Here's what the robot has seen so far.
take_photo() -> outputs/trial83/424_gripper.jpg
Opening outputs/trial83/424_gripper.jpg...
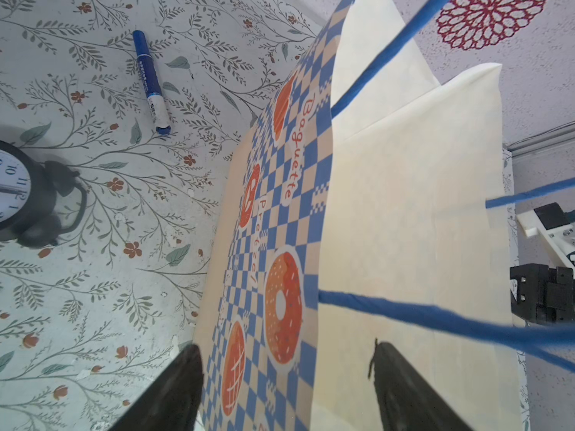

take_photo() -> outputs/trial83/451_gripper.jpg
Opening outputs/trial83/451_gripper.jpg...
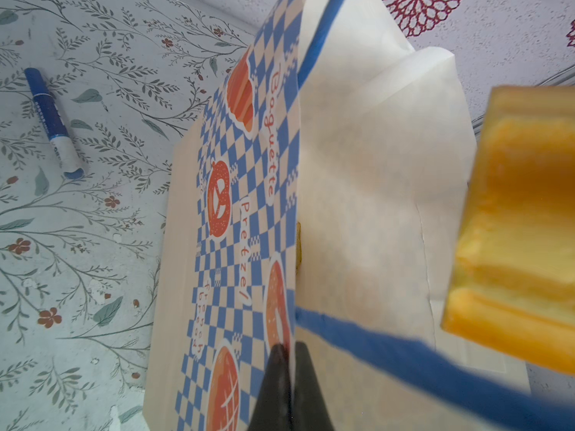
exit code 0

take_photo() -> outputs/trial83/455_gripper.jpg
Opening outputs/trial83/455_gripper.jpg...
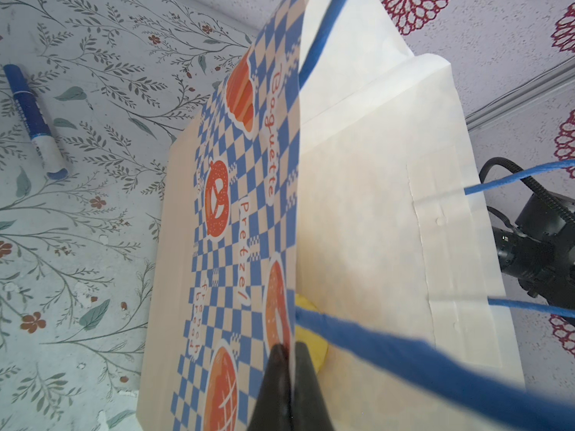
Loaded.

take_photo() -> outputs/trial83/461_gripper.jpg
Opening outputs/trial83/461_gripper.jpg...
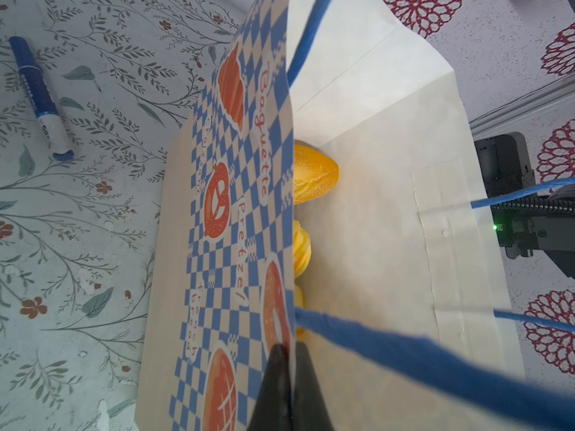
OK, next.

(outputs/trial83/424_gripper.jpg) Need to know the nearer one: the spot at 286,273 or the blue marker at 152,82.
spot at 286,273
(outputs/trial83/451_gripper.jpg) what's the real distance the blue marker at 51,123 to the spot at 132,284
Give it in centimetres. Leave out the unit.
19.3
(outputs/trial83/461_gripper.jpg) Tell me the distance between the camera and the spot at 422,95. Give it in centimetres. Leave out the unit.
22.3
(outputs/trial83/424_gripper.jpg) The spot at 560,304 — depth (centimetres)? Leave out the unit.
29.1
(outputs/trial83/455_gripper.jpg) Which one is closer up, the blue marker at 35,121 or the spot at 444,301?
spot at 444,301
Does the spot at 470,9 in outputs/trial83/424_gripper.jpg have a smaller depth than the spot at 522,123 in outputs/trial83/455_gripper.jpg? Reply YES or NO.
YES.
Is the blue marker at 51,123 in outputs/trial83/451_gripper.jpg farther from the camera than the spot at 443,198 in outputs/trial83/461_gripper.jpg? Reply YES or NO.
YES.
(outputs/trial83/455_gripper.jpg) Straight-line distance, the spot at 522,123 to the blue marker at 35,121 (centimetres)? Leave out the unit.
99.2
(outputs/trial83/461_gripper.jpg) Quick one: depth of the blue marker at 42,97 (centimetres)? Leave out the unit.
27.3
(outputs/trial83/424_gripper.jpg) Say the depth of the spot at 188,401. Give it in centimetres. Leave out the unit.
8.3
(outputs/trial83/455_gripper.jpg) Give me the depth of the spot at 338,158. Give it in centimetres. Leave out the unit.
26.7
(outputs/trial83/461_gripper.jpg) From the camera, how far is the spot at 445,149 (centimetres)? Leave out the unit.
21.4
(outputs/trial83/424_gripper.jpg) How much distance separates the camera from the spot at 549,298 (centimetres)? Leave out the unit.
29.7
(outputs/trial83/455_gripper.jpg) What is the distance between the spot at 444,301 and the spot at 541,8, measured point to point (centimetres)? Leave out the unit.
61.6
